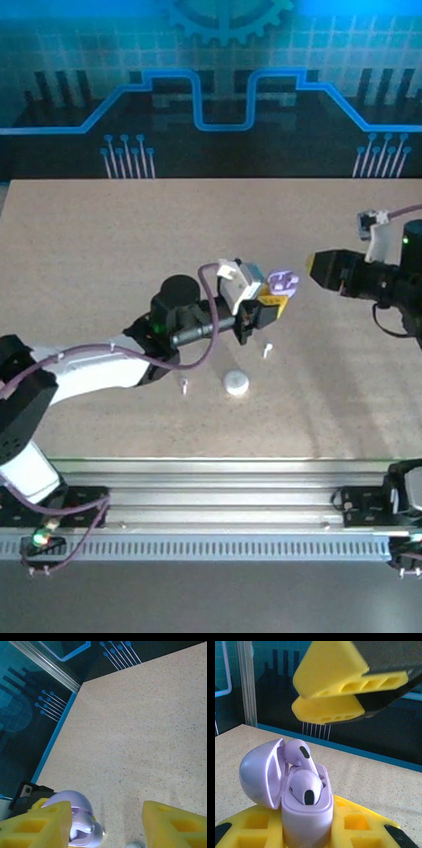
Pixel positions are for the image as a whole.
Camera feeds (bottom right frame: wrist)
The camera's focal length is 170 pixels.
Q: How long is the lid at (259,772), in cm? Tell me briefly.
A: Measured end to end, the lid at (259,772) is approximately 3cm.
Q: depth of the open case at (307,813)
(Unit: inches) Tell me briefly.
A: From the lens, the open case at (307,813) is about 2in away.
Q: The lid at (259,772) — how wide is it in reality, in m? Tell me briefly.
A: Side to side, the width of the lid at (259,772) is about 0.02m.
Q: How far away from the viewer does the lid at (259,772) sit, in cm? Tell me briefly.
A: The depth of the lid at (259,772) is 7cm.
